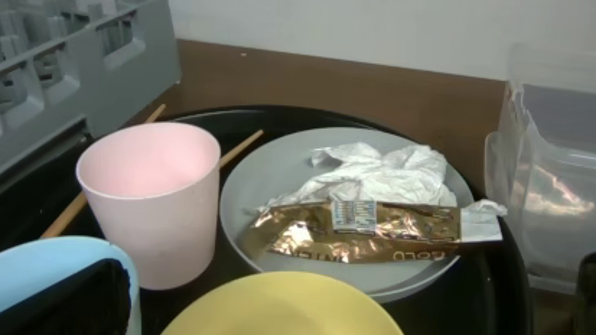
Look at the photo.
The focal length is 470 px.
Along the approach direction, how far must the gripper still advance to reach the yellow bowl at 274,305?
Around 11.4 centimetres forward.
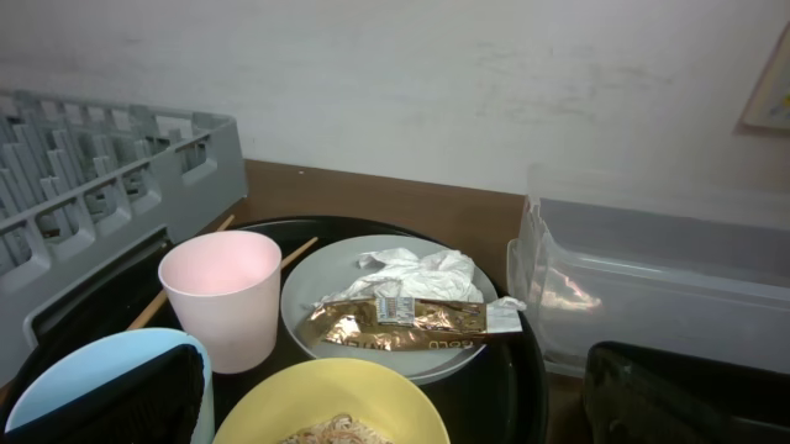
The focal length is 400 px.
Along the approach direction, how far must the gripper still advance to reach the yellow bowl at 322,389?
Around 11.1 centimetres forward.
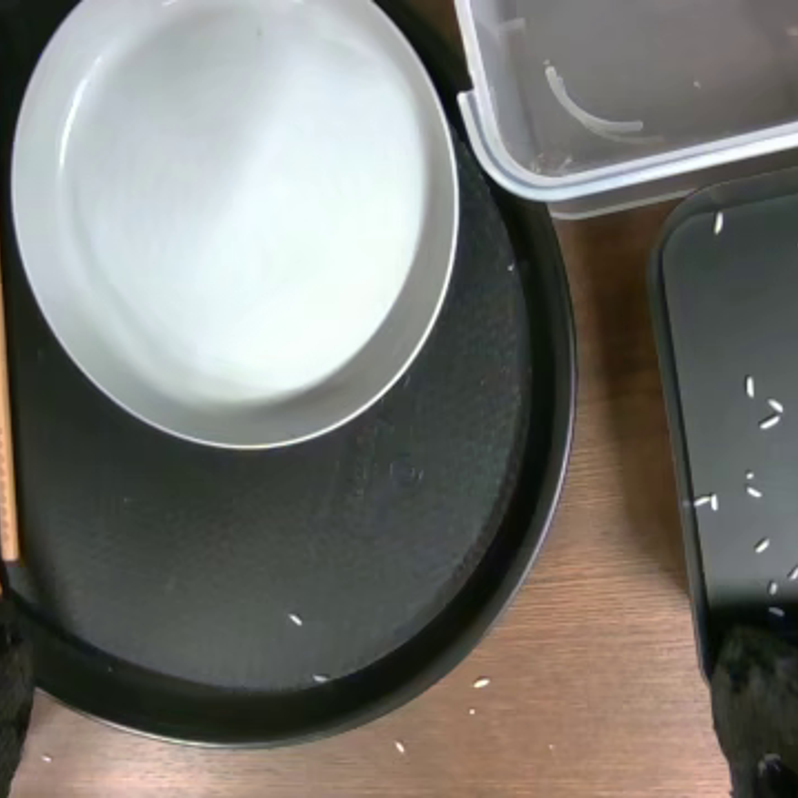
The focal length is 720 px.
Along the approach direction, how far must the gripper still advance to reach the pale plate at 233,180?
Around 23.0 centimetres forward.
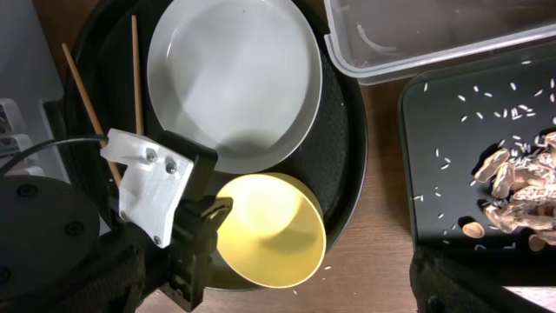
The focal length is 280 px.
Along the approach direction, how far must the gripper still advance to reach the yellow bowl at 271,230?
Around 18.6 centimetres forward.
